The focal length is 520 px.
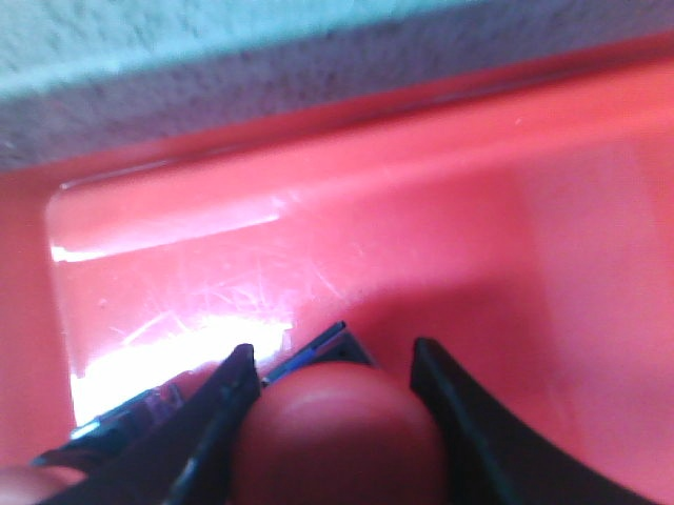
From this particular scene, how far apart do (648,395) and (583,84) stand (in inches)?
4.13

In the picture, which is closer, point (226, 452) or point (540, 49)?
point (226, 452)

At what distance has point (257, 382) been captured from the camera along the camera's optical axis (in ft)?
0.328

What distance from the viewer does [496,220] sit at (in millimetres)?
176

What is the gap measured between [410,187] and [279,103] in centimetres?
5.8

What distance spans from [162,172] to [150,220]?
0.056 ft

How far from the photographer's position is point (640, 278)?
0.173m

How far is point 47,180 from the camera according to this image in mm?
171

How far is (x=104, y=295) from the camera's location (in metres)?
0.177

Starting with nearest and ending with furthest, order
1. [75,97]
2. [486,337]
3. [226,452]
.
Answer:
1. [226,452]
2. [75,97]
3. [486,337]

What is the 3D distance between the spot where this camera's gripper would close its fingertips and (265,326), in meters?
0.063

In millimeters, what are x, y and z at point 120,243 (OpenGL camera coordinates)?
(-73, -1, -179)

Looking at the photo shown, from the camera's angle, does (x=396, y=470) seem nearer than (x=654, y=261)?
Yes

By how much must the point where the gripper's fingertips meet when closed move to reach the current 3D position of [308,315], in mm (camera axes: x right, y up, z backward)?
(-12, 7, -58)

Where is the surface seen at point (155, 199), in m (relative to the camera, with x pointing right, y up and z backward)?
(-0.061, 0.014, -0.179)

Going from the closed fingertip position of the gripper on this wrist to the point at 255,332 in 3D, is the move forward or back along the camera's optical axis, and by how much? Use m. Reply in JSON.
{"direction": "forward", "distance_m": 0.058}

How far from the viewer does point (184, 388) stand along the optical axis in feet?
0.568

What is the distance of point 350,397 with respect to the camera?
90 mm

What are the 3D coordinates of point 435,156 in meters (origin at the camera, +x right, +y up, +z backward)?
(0.035, 0.029, -0.178)

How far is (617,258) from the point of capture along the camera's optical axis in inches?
6.83

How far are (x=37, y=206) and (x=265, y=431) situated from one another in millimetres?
135

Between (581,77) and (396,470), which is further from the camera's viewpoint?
(581,77)

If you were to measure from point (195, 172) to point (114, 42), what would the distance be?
87 mm

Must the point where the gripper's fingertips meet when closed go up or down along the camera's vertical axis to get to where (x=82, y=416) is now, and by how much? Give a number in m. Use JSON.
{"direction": "down", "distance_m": 0.026}

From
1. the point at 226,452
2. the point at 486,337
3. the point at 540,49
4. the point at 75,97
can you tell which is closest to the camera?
the point at 226,452

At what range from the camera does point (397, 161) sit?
0.584ft

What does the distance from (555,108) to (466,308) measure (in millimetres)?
75
